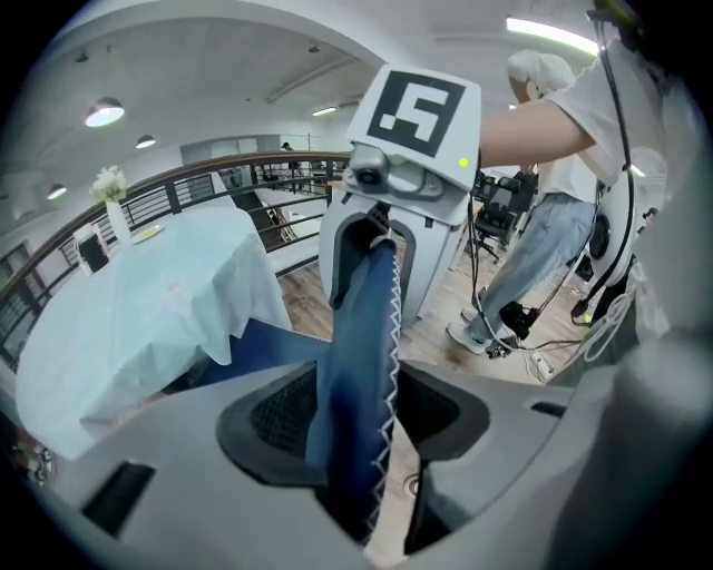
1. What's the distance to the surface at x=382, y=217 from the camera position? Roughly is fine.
14 cm
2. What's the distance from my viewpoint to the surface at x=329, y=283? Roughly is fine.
15 cm
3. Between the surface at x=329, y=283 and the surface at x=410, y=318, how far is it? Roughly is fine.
8 cm
